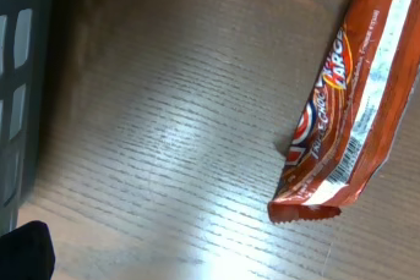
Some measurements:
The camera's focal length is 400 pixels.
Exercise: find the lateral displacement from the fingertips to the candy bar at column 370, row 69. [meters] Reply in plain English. For the fingers to line up with the candy bar at column 370, row 69, the hand should shift 0.065 meters to the right.
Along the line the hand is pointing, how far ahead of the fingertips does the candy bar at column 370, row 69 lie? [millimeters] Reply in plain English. The approach-axis offset between the TCP and the candy bar at column 370, row 69 is 110 millimeters.
